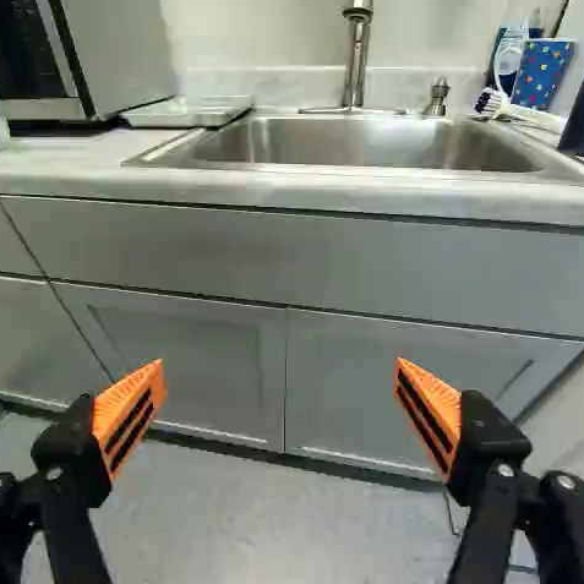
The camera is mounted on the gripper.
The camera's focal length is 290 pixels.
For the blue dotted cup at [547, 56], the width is eight centimetres.
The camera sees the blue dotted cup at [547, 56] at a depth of fifty-three centimetres.
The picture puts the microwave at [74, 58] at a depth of forty-nine centimetres.
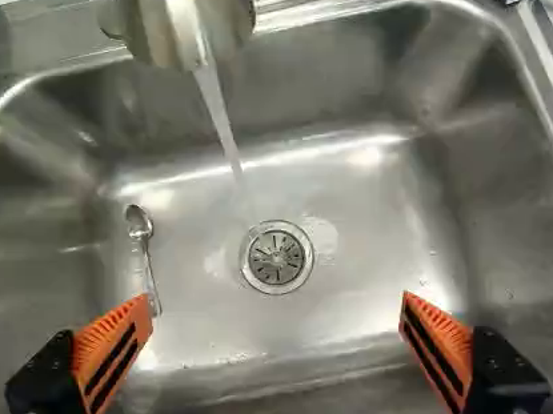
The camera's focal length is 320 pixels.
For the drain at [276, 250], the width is eleven centimetres.
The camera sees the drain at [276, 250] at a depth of fifty centimetres.
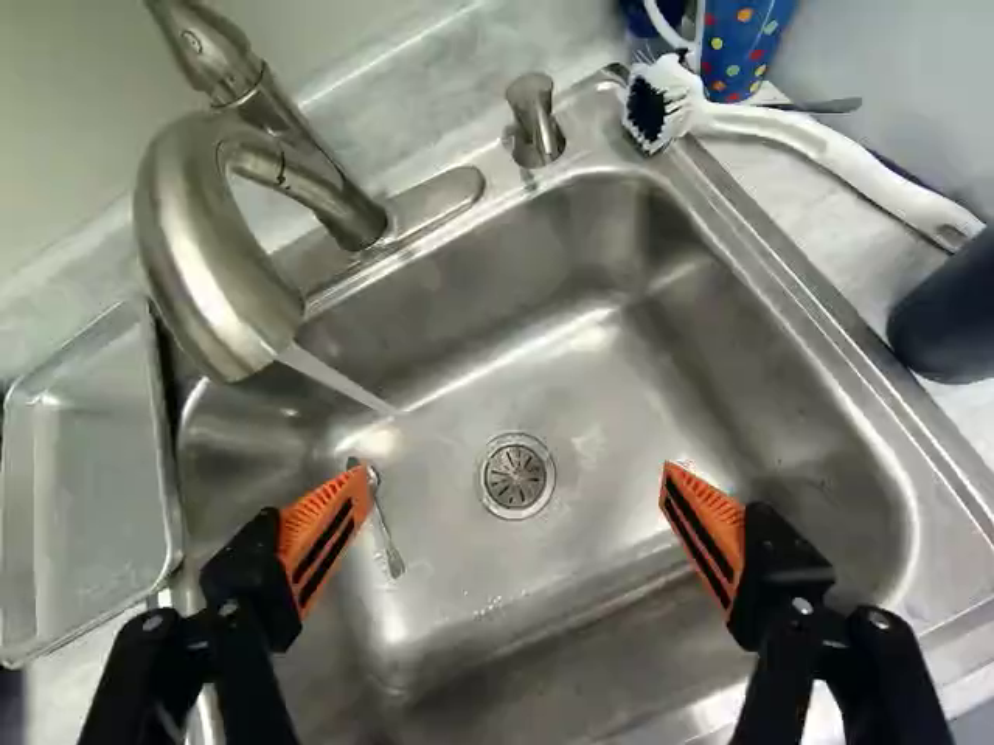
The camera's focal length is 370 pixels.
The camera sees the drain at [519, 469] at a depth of fifty-one centimetres.
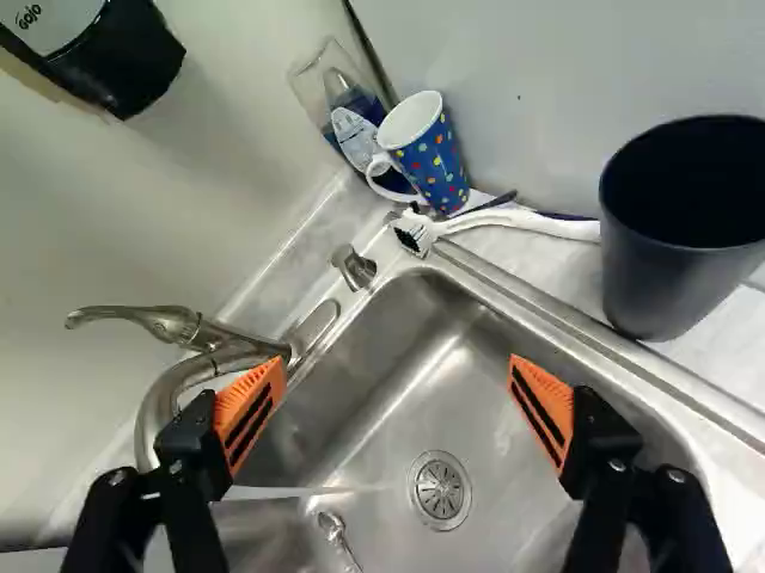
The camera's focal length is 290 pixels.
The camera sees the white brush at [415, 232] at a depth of thirty-nine centimetres.
